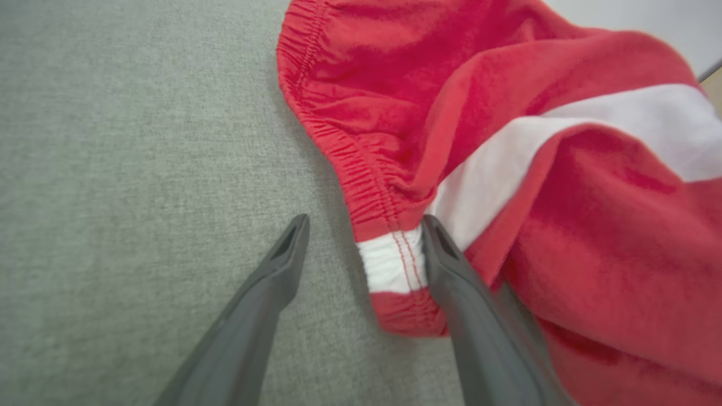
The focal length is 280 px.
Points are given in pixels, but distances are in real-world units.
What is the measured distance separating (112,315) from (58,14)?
0.17 metres

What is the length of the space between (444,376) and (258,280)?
7.1 centimetres

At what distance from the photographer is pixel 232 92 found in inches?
5.36

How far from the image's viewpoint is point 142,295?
77 mm

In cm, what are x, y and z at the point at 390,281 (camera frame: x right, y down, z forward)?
(1.1, 2.8, 8.9)

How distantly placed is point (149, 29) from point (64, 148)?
0.318 ft

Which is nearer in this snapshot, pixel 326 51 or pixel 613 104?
pixel 613 104

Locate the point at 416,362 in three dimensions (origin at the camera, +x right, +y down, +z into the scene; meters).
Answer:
(0.020, 0.057, 0.092)

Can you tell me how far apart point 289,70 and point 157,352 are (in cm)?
11.6

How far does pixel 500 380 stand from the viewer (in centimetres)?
5.4

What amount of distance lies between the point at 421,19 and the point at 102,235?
0.15 meters

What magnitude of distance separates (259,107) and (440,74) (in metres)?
0.09

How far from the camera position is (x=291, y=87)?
12.7 cm

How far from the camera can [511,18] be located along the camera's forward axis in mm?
122

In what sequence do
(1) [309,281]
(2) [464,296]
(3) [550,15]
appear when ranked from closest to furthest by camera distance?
1. (2) [464,296]
2. (1) [309,281]
3. (3) [550,15]

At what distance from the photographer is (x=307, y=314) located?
0.09 meters

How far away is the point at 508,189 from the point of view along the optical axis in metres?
0.09

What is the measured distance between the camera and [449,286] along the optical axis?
76mm

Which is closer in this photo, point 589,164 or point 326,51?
point 589,164

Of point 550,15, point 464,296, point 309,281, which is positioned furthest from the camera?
point 550,15

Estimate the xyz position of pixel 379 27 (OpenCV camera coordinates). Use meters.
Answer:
(0.011, -0.079, 0.128)

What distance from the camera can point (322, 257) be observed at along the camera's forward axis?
0.10m

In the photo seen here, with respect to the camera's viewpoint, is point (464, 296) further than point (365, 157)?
No
